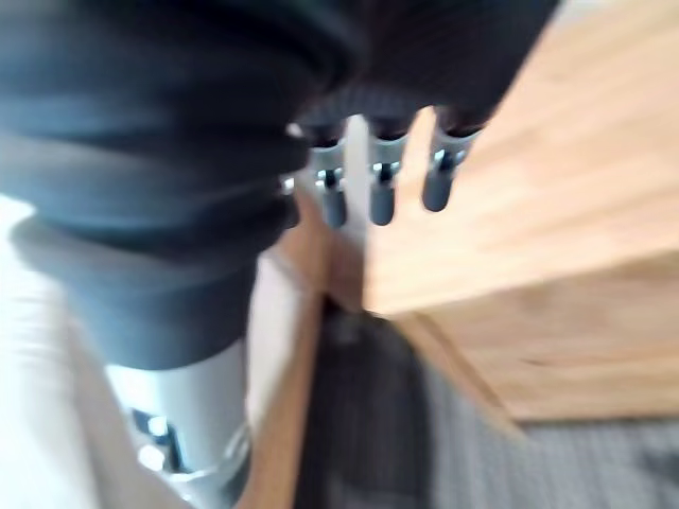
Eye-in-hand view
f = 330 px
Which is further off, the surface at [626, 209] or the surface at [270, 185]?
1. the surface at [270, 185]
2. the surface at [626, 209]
2. the surface at [626, 209]

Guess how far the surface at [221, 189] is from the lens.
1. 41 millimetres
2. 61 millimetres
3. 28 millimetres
2. 61 millimetres

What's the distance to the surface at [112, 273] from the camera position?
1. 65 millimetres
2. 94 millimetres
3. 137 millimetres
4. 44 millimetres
1. 65 millimetres

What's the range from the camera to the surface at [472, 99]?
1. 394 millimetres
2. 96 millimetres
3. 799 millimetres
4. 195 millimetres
2. 96 millimetres

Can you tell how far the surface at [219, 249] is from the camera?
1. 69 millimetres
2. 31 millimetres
1. 69 millimetres

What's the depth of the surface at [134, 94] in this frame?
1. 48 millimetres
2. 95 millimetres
1. 48 millimetres

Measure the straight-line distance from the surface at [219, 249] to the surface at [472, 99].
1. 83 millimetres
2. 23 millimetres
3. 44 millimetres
1. 83 millimetres

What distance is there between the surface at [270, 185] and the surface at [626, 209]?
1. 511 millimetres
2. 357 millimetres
1. 511 millimetres

